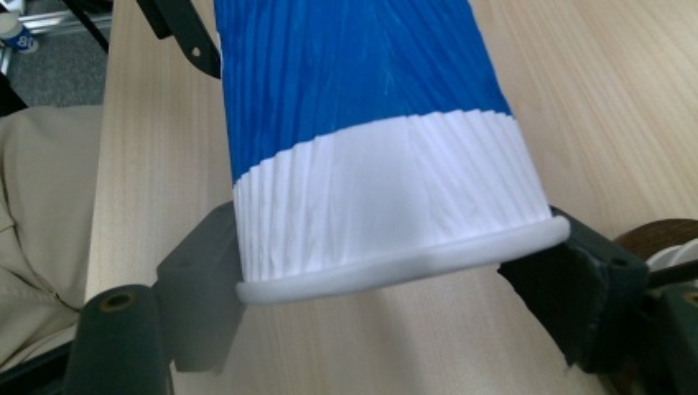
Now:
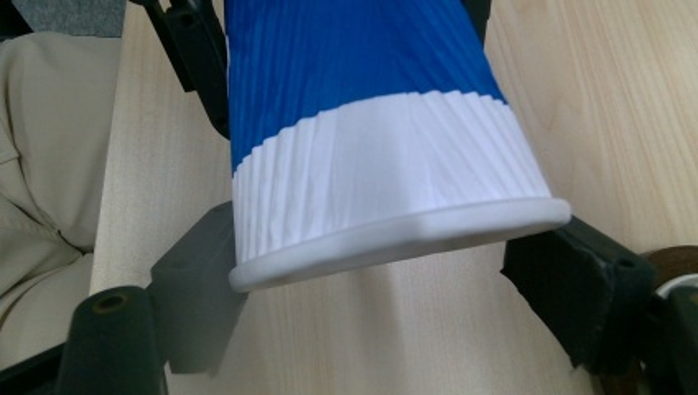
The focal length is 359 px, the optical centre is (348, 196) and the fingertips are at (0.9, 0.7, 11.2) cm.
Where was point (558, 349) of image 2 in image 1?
[554, 347]
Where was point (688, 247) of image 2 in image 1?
[666, 221]
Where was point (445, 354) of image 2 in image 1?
[441, 359]
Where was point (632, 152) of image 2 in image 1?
[597, 139]
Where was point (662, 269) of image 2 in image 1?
[644, 244]
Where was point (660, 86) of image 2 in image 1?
[613, 77]
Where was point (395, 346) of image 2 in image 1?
[392, 356]
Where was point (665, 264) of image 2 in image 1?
[646, 240]
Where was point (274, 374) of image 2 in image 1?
out of view
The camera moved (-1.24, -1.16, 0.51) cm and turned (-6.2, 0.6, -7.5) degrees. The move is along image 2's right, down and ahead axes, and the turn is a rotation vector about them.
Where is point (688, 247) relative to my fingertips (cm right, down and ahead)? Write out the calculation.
Same point in image 1: (666, 221)
Lens distortion: small
With the camera's turn undone = (666, 221) rotated by (6.2, -0.6, 7.5) degrees = (654, 223)
Parallax in x = 654 - 688 = -34 px
Pixels from centre = 654 - 348 = 306 px
Depth = (focal length * move right - pixels from centre * move ahead) / parallax = (359 * (-1.24) - 306 * 0.51) / (-34) = (-445.16 - 156.06) / (-34) = -601.22 / (-34) = 17.7 cm
Right of the camera = (x - centre x) * depth / focal length = (688 - 348) * 17.7 / 359 = 16.8 cm
Down from the camera = (y - centre y) * depth / focal length = (247 - 196) * 17.7 / 359 = 2.5 cm
From the fingertips = (right, down, depth) - fingertips = (16.8, 2.5, 17.7) - (0.9, 0.7, 11.2) = (15.9, 1.8, 6.5) cm
Between the fingers? no
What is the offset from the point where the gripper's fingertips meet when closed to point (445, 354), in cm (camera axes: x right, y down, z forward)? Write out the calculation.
Same point in image 1: (441, 359)
Lens distortion: small
With the camera's turn undone = (441, 359) rotated by (6.2, -0.6, 7.5) degrees = (415, 324)
Parallax in x = 415 - 445 = -30 px
Pixels from centre = 415 - 348 = 67 px
Depth = (focal length * move right - pixels from centre * move ahead) / parallax = (359 * (-1.24) - 67 * 0.51) / (-30) = (-445.16 - 34.17) / (-30) = -479.33 / (-30) = 16.0 cm
Right of the camera = (x - centre x) * depth / focal length = (445 - 348) * 16.0 / 359 = 4.3 cm
Down from the camera = (y - centre y) * depth / focal length = (354 - 196) * 16.0 / 359 = 7.0 cm
From the fingertips = (right, down, depth) - fingertips = (4.3, 7.0, 16.0) - (0.9, 0.7, 11.2) = (3.4, 6.3, 4.8) cm
Between the fingers? no
